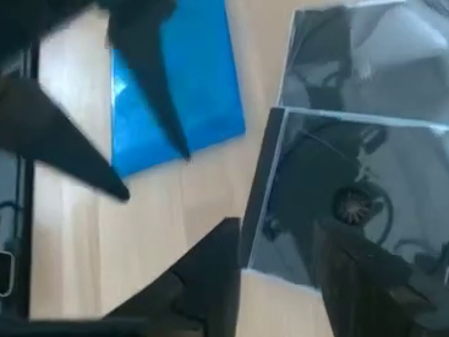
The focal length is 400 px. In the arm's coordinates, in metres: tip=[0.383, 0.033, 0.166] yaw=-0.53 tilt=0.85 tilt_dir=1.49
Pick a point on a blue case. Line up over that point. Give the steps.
Blue case: at (195, 31)
Spot straight below the gripper: (381, 292)
Gap right in the image ≈ -0.138 m
Gap up in the image ≈ 0.243 m
Image right, in the arm's axes = (cos(yaw), sin(yaw)) = (cos(-0.53), sin(-0.53)) = (0.863, -0.506)
Image up, in the arm's axes = (-sin(yaw), cos(yaw)) = (0.506, 0.863)
Move = gap right * image right + gap up * image up = -0.138 * (0.863, -0.506) + 0.243 * (0.506, 0.863) = (0.004, 0.280) m
Target = tip + move = (0.383, 0.033) + (0.004, 0.280) = (0.387, 0.313) m
Length of the move = sqrt(0.004^2 + 0.280^2) = 0.280 m
Lined up before the move (within 0.02 m)? 0.280 >= 0.02, so no
